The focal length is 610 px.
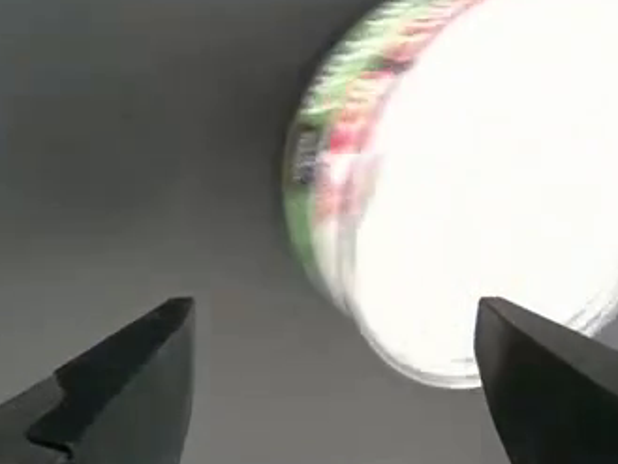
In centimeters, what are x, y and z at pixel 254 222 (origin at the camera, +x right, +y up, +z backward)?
(-1.3, 0.2, -14.3)

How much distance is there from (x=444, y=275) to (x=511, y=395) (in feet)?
0.15

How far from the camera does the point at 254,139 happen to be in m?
0.14

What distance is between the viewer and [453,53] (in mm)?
114

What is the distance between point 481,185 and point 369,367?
0.236 feet

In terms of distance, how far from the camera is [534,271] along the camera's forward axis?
0.483 feet

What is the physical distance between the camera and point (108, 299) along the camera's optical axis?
0.440 ft

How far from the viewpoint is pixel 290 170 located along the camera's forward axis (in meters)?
0.14

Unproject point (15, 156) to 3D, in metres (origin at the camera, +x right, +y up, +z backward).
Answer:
(-0.057, 0.015, -0.114)

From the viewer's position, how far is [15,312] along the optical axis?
126 millimetres

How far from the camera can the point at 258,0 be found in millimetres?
123

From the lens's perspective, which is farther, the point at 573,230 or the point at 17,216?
the point at 573,230

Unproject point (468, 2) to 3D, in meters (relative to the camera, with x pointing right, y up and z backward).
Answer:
(0.030, 0.043, -0.114)

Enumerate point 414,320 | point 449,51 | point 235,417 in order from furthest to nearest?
1. point 235,417
2. point 414,320
3. point 449,51

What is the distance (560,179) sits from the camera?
139 millimetres

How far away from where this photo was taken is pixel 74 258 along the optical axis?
0.13 m

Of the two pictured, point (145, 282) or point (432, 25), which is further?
point (145, 282)

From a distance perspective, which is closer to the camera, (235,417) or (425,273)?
(425,273)

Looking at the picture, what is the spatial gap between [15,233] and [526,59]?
107 mm

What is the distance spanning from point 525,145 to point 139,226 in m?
0.08

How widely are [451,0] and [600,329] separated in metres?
0.15

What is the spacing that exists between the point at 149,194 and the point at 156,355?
5.6 centimetres

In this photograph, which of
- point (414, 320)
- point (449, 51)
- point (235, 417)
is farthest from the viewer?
point (235, 417)
